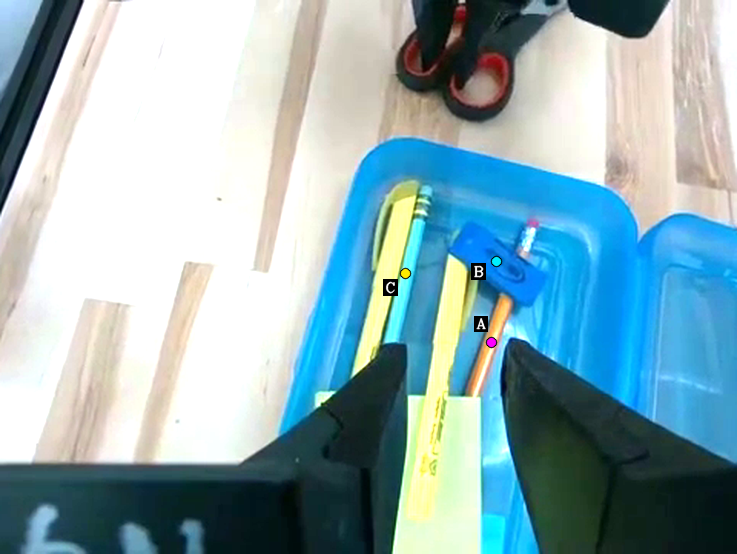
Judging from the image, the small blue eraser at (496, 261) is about 5 cm long.
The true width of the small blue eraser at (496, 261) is 2 cm.
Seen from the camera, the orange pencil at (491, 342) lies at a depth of 25 cm.
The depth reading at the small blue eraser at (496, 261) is 25 cm.
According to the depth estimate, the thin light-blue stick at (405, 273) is 26 cm from the camera.
